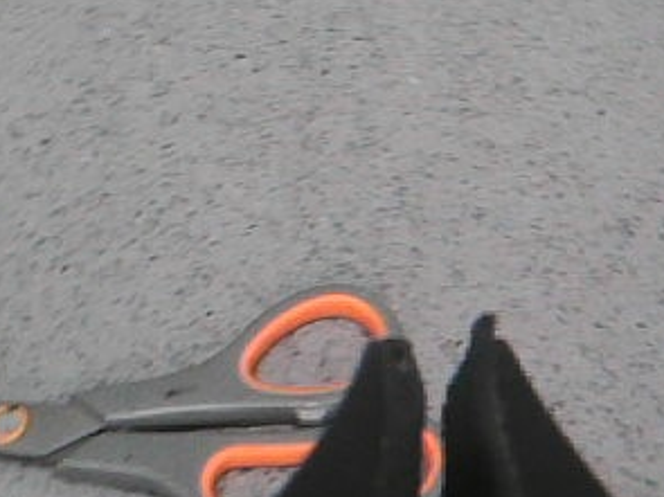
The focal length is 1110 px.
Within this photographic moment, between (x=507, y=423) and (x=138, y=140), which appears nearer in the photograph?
(x=507, y=423)

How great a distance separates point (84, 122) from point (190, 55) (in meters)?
0.05

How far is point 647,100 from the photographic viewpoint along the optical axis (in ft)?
1.32

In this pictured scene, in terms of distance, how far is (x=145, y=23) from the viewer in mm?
408

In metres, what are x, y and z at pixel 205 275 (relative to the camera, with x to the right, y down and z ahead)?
(-0.039, 0.008, 0.354)

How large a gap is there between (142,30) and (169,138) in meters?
0.05

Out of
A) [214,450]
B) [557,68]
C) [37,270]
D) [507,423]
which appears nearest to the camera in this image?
[507,423]

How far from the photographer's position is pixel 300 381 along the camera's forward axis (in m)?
0.34

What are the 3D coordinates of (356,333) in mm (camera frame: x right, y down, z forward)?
(8, 26, 347)

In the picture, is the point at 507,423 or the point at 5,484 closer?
the point at 507,423

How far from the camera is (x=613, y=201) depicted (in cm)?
37.7

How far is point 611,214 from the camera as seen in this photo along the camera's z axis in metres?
0.37

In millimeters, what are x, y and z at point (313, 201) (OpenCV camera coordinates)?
(-6, -16, 371)

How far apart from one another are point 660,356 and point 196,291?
145mm

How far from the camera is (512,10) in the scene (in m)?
0.42

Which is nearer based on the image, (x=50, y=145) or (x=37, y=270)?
(x=37, y=270)

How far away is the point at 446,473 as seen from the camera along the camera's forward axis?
0.362ft

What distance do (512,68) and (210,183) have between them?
0.12 metres

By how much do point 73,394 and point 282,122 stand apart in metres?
0.12

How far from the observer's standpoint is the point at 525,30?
419mm

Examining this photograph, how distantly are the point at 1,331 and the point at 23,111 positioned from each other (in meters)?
0.08

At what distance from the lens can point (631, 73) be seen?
0.41m

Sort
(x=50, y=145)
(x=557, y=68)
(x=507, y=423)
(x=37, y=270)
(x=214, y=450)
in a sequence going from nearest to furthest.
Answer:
(x=507, y=423) → (x=214, y=450) → (x=37, y=270) → (x=50, y=145) → (x=557, y=68)
